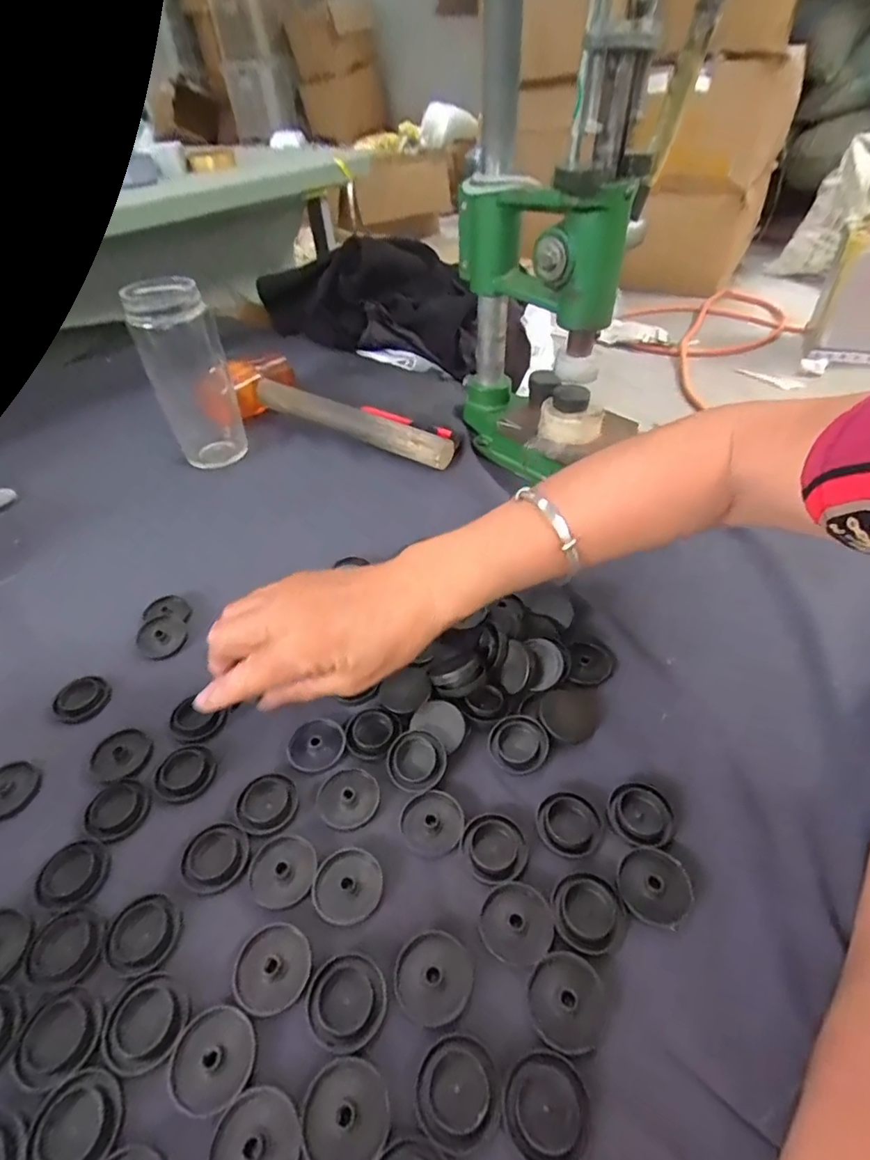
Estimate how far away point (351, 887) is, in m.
0.259
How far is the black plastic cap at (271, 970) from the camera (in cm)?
23.7
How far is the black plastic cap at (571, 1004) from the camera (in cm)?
22.5
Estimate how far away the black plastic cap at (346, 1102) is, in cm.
20.2
